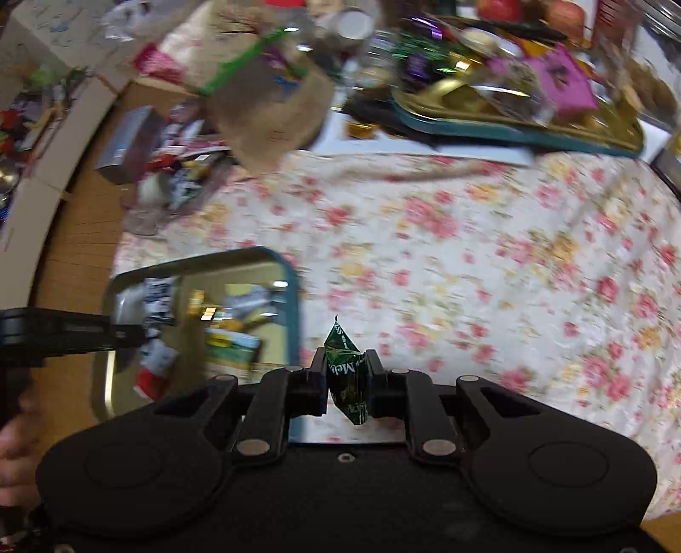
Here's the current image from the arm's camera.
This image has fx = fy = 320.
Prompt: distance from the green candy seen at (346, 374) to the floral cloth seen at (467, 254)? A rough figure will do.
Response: The straight-line distance between the green candy seen at (346, 374) and the floral cloth seen at (467, 254) is 0.18 m.

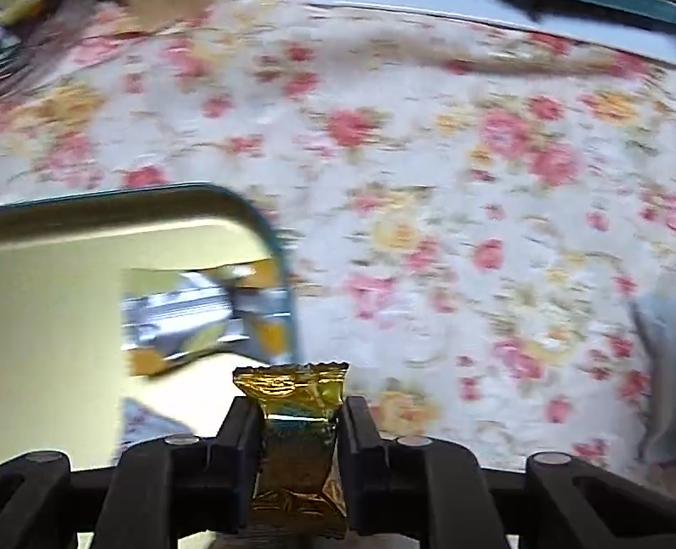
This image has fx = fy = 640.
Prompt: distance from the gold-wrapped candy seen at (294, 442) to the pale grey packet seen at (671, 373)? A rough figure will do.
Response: The straight-line distance between the gold-wrapped candy seen at (294, 442) and the pale grey packet seen at (671, 373) is 0.21 m.

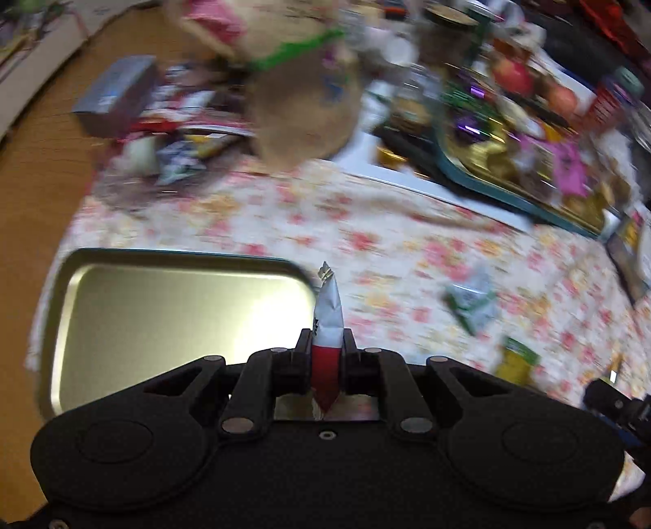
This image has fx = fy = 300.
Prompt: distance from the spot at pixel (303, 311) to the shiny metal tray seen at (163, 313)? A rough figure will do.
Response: The straight-line distance between the spot at pixel (303, 311) and the shiny metal tray seen at (163, 313) is 0.14 m.

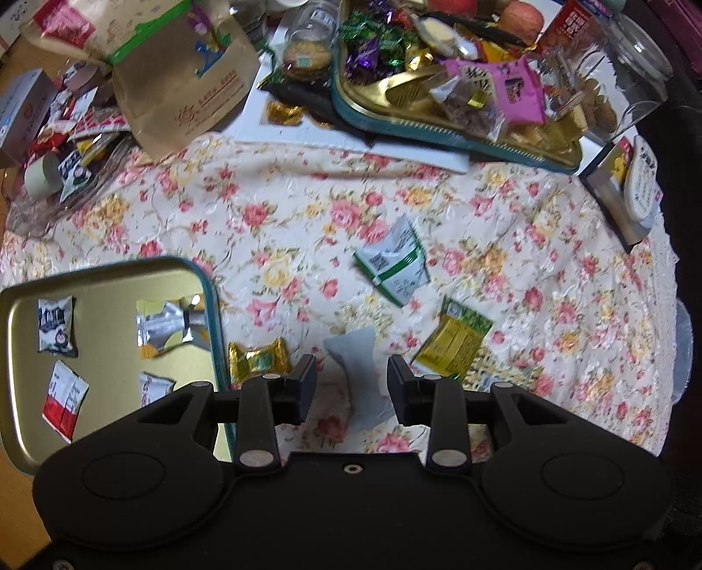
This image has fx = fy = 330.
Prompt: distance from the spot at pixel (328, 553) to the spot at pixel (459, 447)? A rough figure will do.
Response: The straight-line distance between the spot at pixel (328, 553) and the spot at pixel (459, 447) is 0.04 m.

